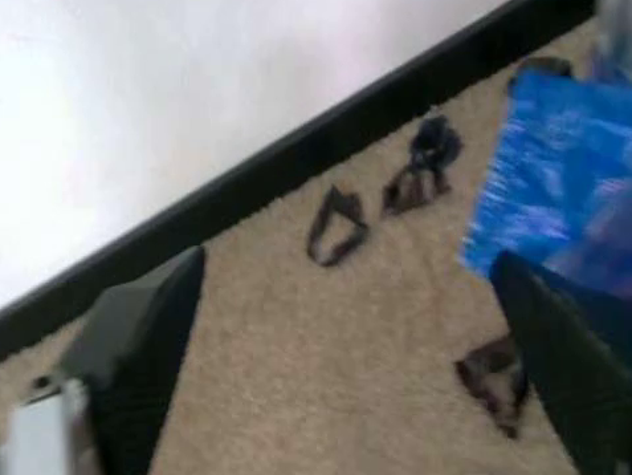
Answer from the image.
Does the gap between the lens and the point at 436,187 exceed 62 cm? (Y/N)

N.

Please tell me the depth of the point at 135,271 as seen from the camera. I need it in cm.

46.4 cm.

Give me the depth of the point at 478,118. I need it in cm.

42.5 cm.

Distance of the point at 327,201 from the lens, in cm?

43.2 cm.

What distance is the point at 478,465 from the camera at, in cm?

28.0 cm.

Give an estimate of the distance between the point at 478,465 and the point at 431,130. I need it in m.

0.246 m.

